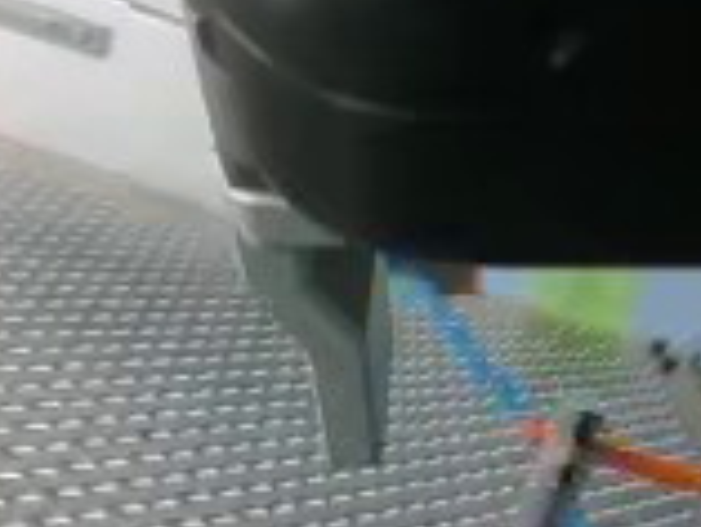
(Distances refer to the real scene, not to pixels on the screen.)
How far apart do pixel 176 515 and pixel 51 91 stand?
85.5 centimetres

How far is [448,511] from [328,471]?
50mm

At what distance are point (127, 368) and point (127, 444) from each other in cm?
6.8

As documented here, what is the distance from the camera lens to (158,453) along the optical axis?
0.503 metres

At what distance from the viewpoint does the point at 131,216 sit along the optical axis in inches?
29.79

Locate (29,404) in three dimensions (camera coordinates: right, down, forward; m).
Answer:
(-0.116, 0.052, 0.511)

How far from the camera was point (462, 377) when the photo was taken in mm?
677

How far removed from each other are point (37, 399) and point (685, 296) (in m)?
0.620

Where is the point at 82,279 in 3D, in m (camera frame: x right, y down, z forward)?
(-0.122, 0.008, 0.647)

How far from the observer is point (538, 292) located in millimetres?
852

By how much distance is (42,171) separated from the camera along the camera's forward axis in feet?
2.565

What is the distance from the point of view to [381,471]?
54.5 cm

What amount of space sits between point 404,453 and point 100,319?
5.74 inches

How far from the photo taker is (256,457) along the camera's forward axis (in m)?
0.524

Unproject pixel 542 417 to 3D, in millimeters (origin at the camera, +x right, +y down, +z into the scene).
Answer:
(93, 75, 653)

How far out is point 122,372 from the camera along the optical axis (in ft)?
1.837

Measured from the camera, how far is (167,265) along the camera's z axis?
27.64 inches
